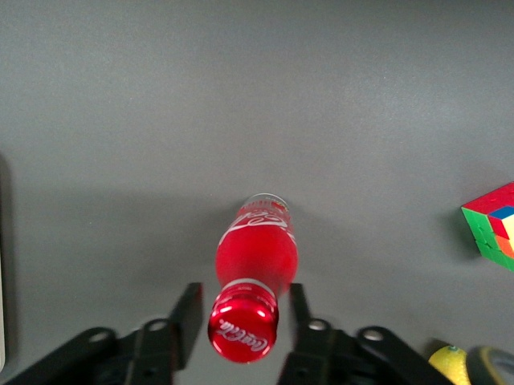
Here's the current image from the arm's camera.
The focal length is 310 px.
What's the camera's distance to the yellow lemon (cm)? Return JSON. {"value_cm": 29.3}
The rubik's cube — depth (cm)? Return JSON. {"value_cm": 25.9}
